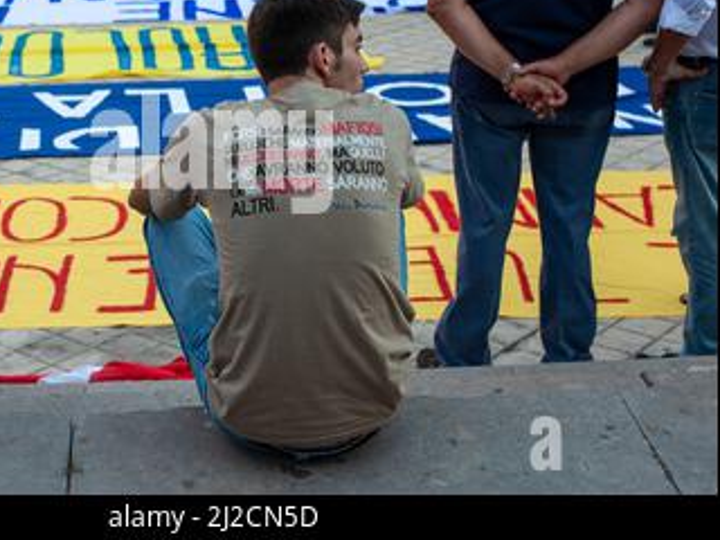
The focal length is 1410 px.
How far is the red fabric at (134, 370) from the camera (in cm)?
434.4
